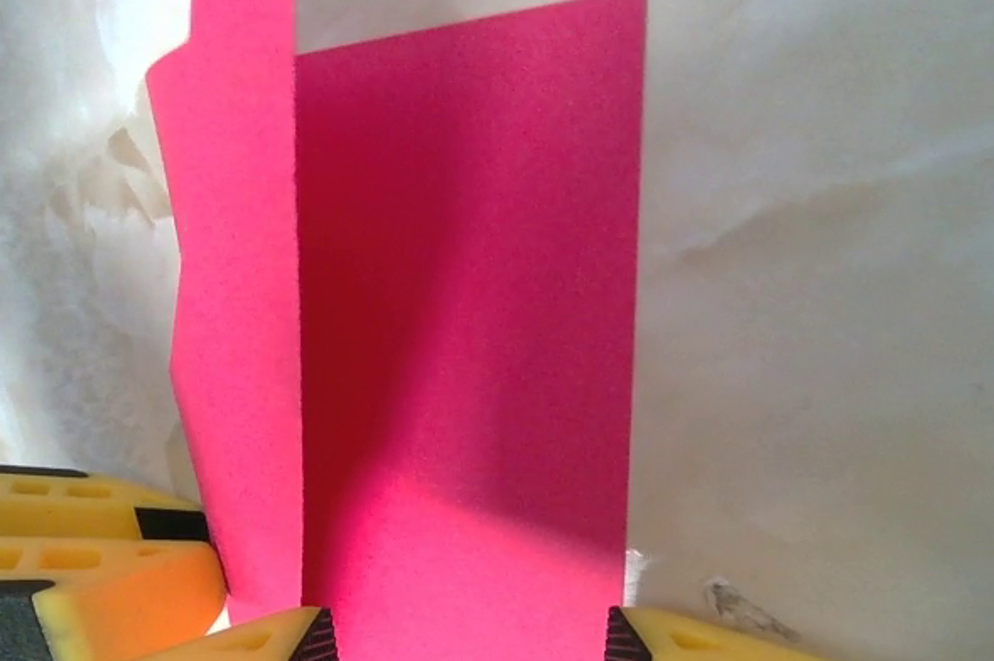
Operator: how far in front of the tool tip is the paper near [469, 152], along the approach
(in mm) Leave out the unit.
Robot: 25
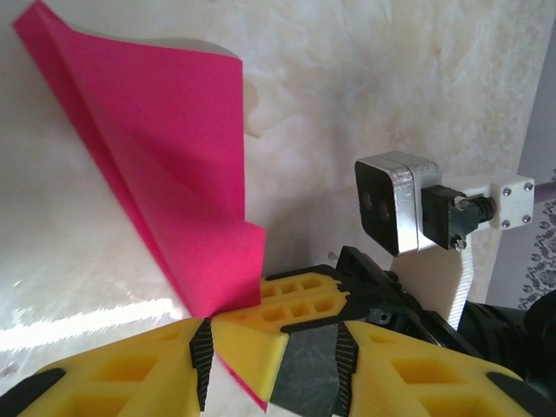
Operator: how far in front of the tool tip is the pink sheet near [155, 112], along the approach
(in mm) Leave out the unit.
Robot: 63
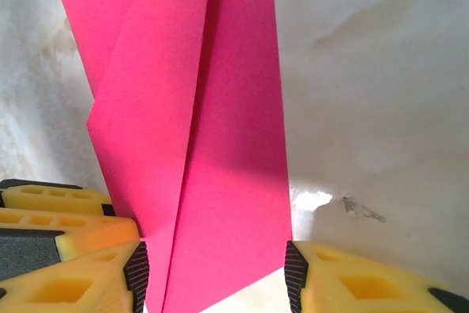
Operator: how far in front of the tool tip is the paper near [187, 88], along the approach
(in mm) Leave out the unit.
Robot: 34
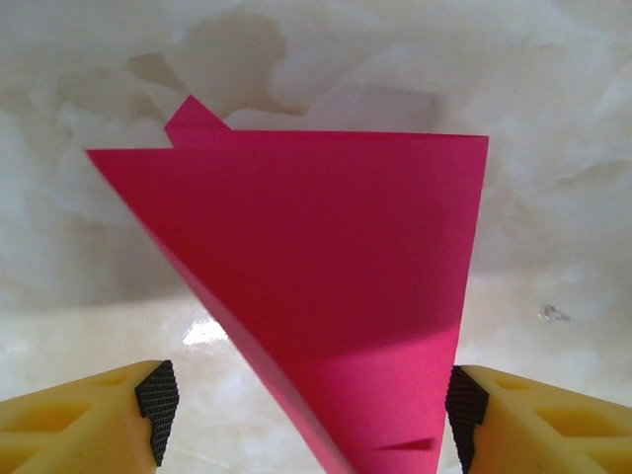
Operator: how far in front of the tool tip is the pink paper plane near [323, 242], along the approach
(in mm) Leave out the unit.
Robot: 31
